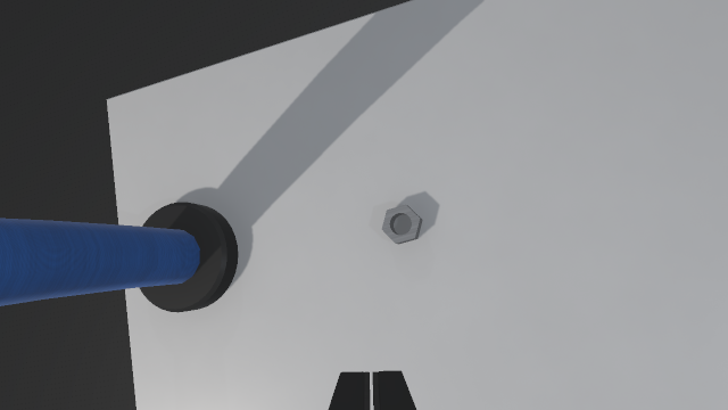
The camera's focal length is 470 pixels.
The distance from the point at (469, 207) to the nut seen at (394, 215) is 2 inches.
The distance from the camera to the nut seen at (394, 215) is 14 inches.
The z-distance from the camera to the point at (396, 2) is 47 inches.
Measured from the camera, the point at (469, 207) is 14 inches away.
